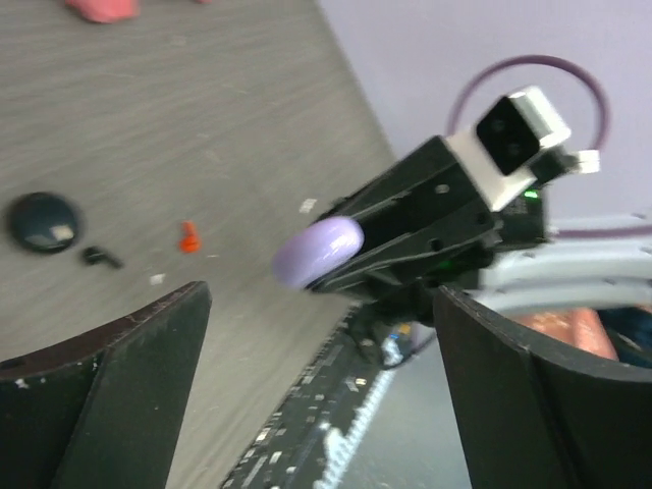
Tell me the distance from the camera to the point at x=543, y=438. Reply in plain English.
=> I'd say 7.6 cm.
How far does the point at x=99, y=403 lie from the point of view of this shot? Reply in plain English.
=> Somewhere near 7.7 cm.
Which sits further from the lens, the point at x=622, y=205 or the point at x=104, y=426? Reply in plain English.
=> The point at x=622, y=205, it's more distant.
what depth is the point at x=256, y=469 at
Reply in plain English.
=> Roughly 40.2 cm.
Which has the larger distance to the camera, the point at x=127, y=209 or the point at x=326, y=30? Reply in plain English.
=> It would be the point at x=326, y=30.
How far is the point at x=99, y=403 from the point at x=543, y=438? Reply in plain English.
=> ~8.6 cm
